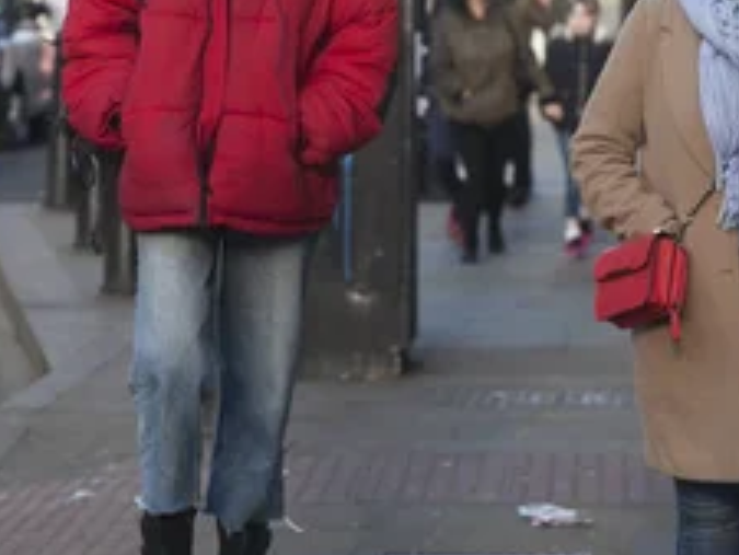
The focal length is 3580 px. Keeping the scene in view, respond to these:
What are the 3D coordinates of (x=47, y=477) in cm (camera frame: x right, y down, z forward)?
(-96, 60, 1077)

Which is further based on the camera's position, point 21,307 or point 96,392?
point 21,307

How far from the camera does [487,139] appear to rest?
19.7 m

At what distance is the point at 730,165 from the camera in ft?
20.5

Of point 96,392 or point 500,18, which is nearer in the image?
point 96,392

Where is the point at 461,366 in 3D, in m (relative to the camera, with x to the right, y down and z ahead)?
(0.36, 0.35, 14.07)

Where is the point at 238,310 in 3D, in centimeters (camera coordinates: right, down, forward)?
(-26, 7, 714)

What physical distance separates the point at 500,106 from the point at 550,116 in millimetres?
814

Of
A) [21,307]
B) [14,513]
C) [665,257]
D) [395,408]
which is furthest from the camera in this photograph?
[21,307]

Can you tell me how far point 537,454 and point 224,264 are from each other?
13.5ft

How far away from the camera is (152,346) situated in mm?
7051

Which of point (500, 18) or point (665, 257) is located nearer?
point (665, 257)

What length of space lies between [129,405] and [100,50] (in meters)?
5.72

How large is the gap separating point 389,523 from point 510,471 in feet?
3.91

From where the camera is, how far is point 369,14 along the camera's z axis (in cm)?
699

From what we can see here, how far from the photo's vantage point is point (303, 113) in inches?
273

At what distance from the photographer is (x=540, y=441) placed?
1149 centimetres

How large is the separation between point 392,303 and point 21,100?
23.3 meters

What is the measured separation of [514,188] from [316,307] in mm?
12537

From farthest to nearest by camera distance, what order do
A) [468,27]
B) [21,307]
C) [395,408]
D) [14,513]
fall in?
[468,27] > [21,307] > [395,408] > [14,513]

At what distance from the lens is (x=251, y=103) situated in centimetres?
687

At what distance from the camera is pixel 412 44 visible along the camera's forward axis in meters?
13.5

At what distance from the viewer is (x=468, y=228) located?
65.5 ft
